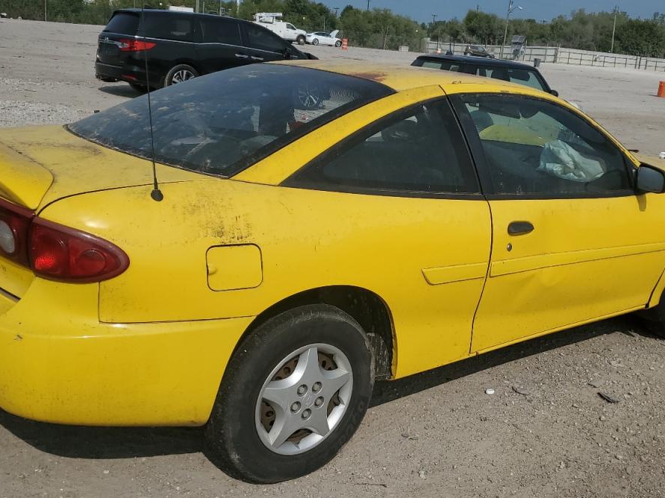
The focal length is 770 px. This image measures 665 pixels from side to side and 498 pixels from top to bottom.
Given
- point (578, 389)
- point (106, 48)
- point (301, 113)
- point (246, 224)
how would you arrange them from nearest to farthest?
point (246, 224), point (301, 113), point (578, 389), point (106, 48)

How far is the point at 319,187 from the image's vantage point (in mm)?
2966

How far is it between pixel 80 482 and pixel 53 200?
3.74ft

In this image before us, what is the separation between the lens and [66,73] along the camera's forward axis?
62.8 ft

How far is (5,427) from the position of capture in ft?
10.8

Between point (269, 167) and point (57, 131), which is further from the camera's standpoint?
point (57, 131)

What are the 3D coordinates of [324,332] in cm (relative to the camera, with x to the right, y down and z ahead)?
(-3, 32, 296)

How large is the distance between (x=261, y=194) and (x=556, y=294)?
69.6 inches

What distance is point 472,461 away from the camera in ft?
11.0

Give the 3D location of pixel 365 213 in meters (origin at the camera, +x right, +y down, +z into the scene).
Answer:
(0.13, -0.14, 3.02)

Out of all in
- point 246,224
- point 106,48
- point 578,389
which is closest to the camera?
point 246,224

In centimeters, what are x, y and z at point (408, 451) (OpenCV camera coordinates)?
(34, 90, 340)

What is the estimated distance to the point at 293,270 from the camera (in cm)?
280

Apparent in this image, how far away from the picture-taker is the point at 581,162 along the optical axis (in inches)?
162

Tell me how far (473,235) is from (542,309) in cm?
76

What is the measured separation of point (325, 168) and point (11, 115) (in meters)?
9.66

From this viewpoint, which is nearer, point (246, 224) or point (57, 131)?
point (246, 224)

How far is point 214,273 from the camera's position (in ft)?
8.64

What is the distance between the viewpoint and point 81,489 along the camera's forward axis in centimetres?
295

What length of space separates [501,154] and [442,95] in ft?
1.52

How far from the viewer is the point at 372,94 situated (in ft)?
11.0

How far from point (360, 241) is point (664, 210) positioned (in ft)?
7.39

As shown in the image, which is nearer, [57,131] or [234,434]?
[234,434]
